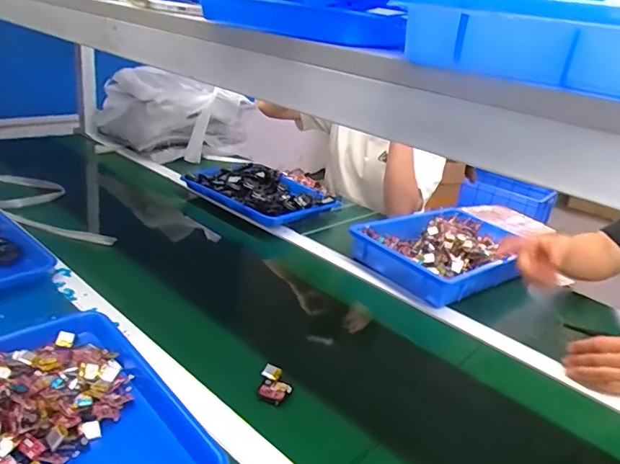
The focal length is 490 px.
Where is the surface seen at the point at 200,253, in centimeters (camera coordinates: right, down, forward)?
(-35.9, 7.0, 161.8)

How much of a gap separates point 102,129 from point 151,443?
3.892 ft

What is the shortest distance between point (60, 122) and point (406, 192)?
157.7 cm

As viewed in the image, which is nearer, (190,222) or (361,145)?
(361,145)

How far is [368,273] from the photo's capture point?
985mm

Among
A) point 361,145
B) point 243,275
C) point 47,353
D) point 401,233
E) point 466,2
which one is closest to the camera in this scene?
point 466,2

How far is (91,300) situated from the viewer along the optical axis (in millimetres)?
745

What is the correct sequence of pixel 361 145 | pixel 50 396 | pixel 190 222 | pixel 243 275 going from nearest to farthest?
1. pixel 50 396
2. pixel 361 145
3. pixel 190 222
4. pixel 243 275

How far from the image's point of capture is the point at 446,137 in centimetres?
32.6

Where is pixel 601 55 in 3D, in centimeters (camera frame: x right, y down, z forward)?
(15.0, -9.1, 25.3)

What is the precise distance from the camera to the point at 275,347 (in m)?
2.148

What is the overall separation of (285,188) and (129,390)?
27.70 inches

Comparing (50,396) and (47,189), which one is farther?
(47,189)

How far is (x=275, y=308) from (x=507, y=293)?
47.48 inches

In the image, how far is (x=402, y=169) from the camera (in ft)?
3.617

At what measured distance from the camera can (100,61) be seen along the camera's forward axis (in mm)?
1384

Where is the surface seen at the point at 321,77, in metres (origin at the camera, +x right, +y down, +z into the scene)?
(0.009, -0.122, 0.387)

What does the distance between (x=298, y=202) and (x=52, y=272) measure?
511 millimetres

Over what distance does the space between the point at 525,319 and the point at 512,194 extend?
1.995 metres

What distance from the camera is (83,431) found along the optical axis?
0.499m

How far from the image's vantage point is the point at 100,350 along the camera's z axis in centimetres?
59.4

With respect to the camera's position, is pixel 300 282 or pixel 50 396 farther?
pixel 300 282

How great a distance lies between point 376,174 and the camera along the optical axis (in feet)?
4.206
